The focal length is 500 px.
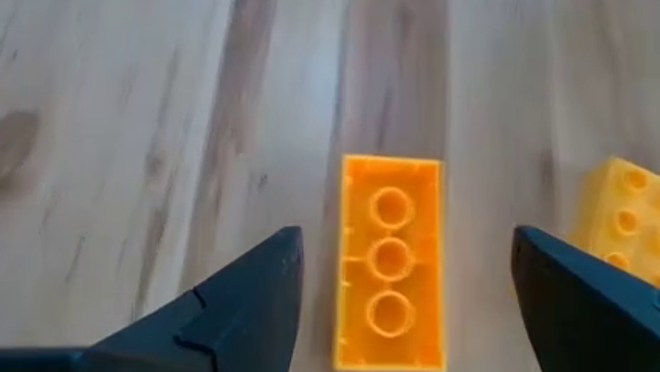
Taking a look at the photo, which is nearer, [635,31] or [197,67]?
[197,67]

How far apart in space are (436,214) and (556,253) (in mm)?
72

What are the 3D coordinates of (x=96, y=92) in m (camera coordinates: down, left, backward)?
(-0.034, 0.083, -0.184)

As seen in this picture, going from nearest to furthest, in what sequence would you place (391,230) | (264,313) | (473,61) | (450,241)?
(264,313), (391,230), (450,241), (473,61)

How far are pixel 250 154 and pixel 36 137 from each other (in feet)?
0.238

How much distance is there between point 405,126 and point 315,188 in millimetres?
42

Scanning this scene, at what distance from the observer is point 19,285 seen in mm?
164

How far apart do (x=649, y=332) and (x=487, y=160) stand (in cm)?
13.2

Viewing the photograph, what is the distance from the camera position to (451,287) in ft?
0.571

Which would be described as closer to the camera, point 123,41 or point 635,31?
point 123,41

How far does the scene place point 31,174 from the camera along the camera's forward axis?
0.174m

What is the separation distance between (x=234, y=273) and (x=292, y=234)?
0.021 meters

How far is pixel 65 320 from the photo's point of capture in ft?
0.533

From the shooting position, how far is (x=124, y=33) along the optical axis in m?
0.192

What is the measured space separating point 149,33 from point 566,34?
0.564 feet

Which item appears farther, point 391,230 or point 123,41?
point 123,41

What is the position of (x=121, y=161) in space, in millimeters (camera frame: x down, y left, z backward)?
(-8, 71, -178)

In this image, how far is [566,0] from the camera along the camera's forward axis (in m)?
0.213

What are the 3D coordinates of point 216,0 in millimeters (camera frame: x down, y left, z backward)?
(-74, 45, -199)

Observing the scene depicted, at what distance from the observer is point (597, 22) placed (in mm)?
211

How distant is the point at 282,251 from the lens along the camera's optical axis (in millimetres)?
91

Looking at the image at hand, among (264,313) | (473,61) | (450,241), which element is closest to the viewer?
(264,313)

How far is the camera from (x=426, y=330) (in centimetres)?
14.9
